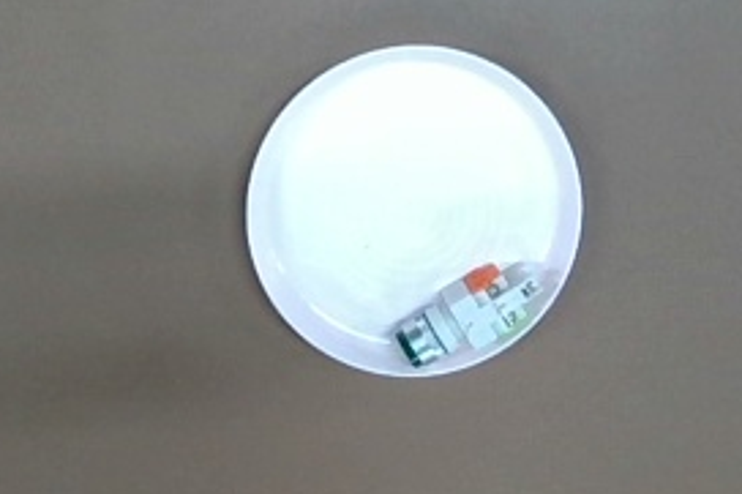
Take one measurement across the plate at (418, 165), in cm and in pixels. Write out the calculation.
True span ≈ 18.6 cm
Edges: (246, 211), (582, 211)
Apparent span = 582 − 246 = 336 px
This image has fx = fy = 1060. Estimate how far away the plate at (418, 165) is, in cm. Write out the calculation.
Distance from the camera = focal length × true span ÷ apparent span = 1060 × 18.6 ÷ 336 = 58.7 cm
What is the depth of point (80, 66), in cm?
58.7
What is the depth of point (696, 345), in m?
0.612
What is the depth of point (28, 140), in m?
0.596
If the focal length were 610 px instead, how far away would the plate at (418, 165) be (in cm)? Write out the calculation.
Distance from the camera = focal length × true span ÷ apparent span = 610 × 18.6 ÷ 336 = 33.8 cm
